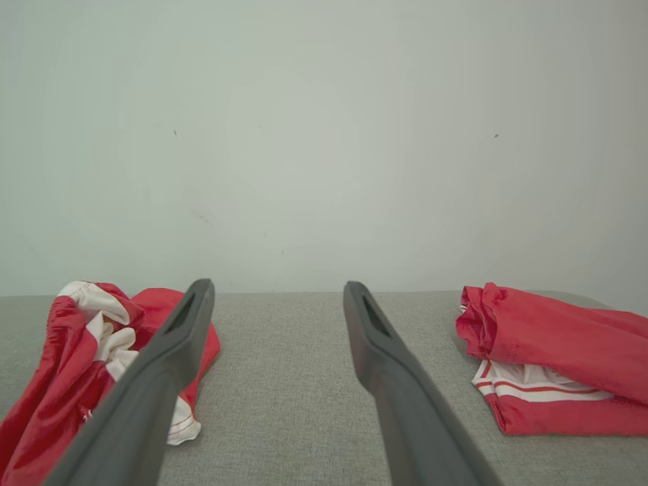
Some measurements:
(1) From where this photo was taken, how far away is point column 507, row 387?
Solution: Depth: 0.260 m.
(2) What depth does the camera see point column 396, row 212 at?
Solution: Roughly 0.636 m from the viewpoint.
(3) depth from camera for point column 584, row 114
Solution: Around 0.585 m.
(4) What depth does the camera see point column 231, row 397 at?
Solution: Close to 0.270 m.
